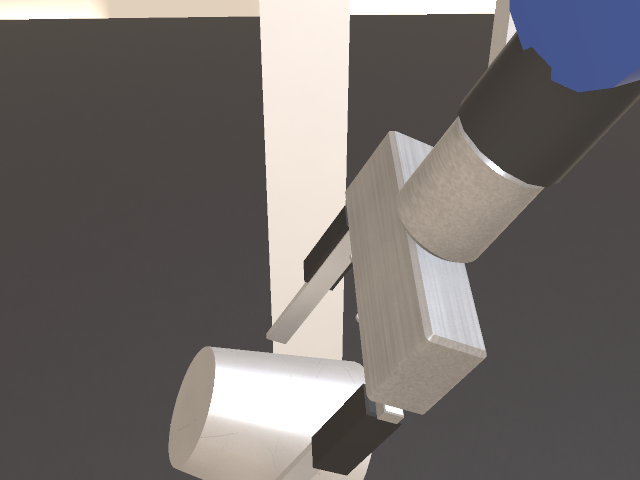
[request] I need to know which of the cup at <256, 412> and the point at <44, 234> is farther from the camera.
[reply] point at <44, 234>
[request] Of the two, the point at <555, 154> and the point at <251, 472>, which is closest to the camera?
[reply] point at <555, 154>
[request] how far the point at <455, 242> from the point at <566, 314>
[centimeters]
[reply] 189.0
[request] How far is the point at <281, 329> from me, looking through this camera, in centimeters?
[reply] 42.0
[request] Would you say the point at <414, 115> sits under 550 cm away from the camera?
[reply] Yes.
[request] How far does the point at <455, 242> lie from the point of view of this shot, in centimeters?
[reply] 28.9
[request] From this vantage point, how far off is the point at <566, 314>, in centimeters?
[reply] 207.3
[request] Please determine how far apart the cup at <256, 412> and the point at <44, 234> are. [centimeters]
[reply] 218.2
